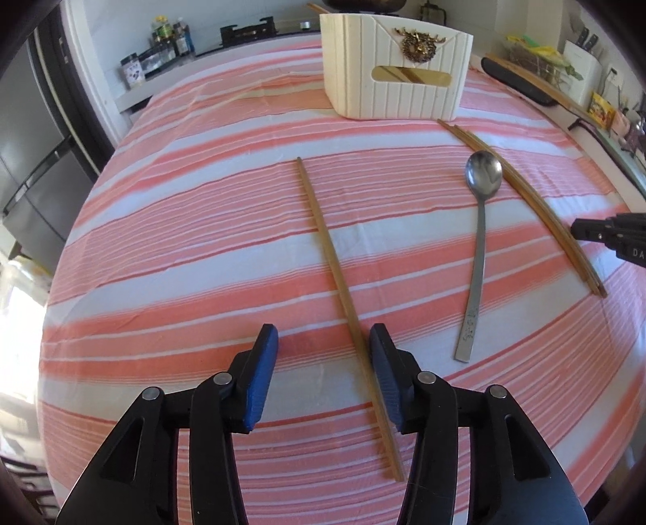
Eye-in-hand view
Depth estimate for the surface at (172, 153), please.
0.23 m or so.
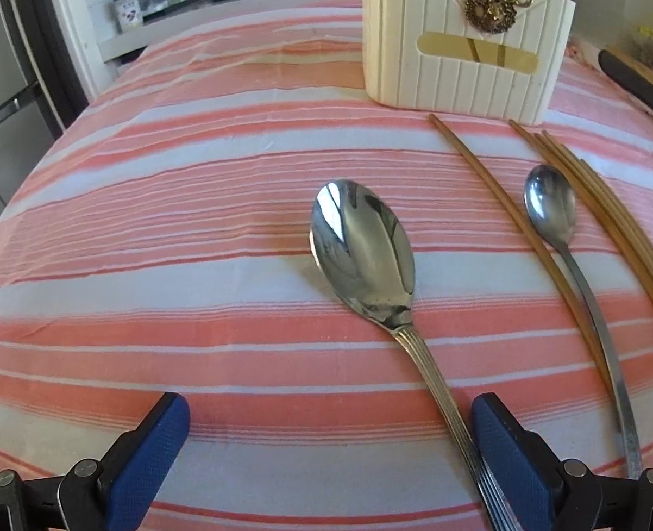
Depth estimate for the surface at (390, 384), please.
0.11 m or so.
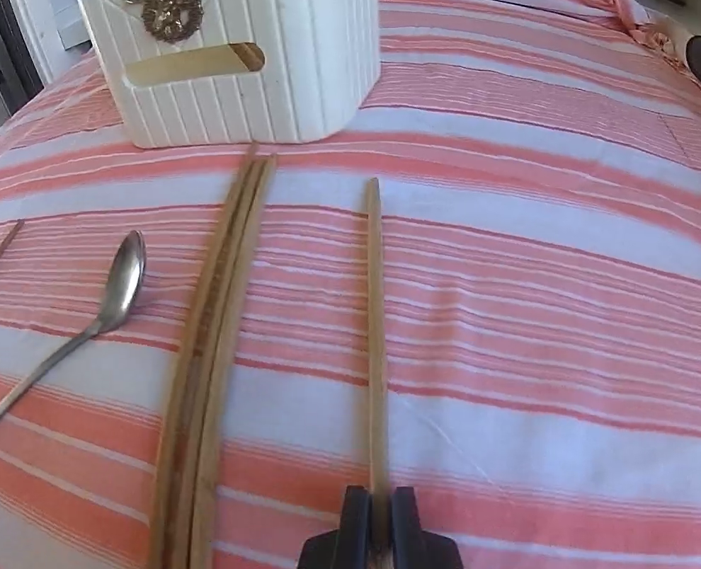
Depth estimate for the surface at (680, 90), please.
0.31 m or so.
